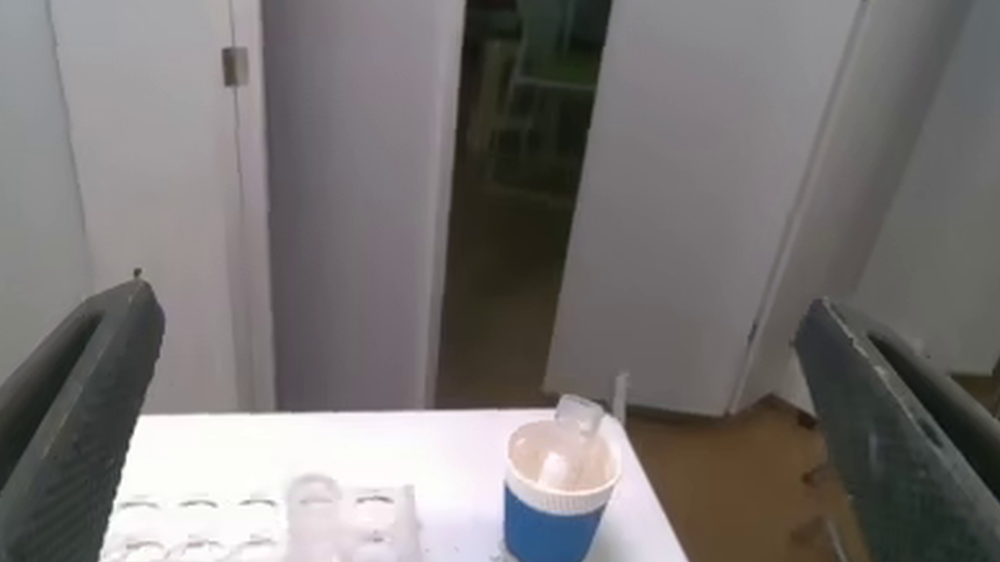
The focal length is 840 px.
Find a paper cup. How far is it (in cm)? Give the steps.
Location: (555, 516)
Endpoints: (506, 485), (602, 516)
Span in pixels = √((602 - 506)² + (516 - 485)²) = 101 px
Actual span ≈ 6.5 cm
Distance = focal length × actual span / span in pixels = 840 × 6.5 / 101 = 54.1 cm
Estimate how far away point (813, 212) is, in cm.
155.3
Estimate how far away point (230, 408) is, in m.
1.265
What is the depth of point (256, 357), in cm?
123.6
